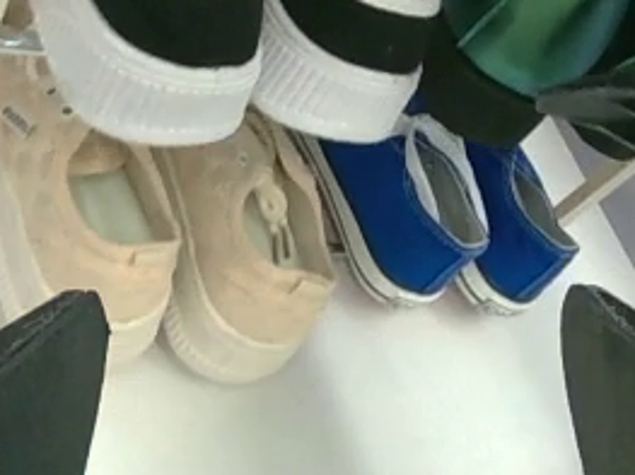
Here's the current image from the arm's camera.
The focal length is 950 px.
Give me the depth of point [27, 305].
A. 8 inches
B. 18 inches
B
Tell me how far into the scene point [264, 124] sits, measured from the camera.
A. 8 inches
B. 13 inches
C. 33 inches
D. 21 inches
D
what depth is point [411, 401] at
A. 24 inches
B. 49 inches
A
Depth reading at point [257, 471]?
A. 9 inches
B. 14 inches
C. 21 inches
D. 6 inches
C
Where along the depth axis is point [631, 333], counting from the camera?
A. 9 inches
B. 5 inches
C. 39 inches
D. 19 inches
B
how much behind point [90, 297] is point [6, 189]
A. 13 inches
B. 9 inches
A
Using depth, how far is point [631, 333] from point [411, 401]?
A. 20 inches
B. 33 inches
C. 56 inches
A
